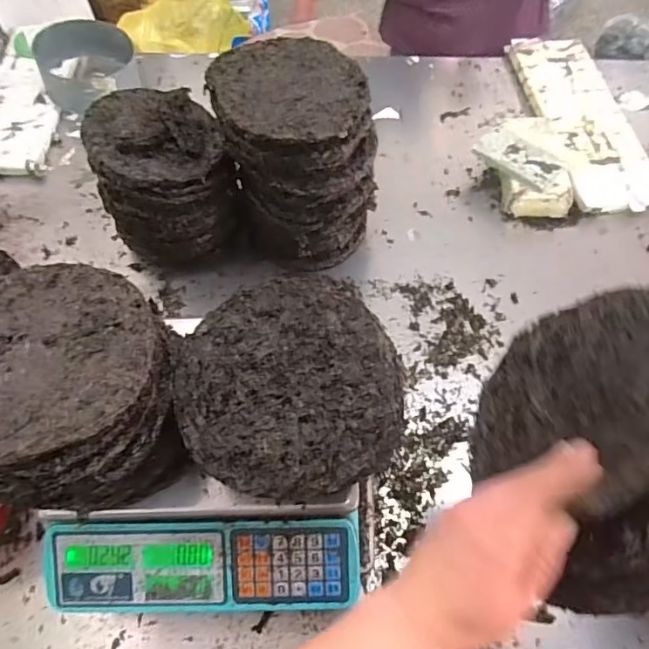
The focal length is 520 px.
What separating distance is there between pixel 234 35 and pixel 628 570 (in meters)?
1.534

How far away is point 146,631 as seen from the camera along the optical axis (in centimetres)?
60.2

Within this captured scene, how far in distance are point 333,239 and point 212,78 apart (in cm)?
27.9

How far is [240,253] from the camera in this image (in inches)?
33.94

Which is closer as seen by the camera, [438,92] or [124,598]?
[124,598]

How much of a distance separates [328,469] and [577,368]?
0.209m

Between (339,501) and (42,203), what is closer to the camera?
(339,501)

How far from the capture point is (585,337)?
1.270ft

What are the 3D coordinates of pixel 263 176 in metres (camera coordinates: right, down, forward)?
(-0.083, -0.199, 0.694)

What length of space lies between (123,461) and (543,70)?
3.496ft

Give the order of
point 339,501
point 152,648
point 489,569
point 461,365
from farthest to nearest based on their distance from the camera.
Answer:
point 461,365 → point 152,648 → point 339,501 → point 489,569

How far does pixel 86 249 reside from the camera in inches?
34.59

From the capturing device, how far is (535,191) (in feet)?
2.794

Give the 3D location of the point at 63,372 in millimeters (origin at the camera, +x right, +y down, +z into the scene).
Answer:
(-223, 41, 441)

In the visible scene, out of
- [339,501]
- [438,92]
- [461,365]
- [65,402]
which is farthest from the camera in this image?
[438,92]

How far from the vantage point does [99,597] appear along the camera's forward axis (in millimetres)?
532

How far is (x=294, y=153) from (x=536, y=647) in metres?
0.653

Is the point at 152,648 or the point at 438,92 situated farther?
the point at 438,92

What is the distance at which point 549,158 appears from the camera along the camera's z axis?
86.5 cm

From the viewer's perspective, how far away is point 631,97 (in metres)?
1.022

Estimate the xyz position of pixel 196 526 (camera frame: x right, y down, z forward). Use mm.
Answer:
(-129, 204, 521)

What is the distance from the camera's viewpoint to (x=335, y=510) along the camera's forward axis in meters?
0.522

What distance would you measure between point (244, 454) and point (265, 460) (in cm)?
1.9
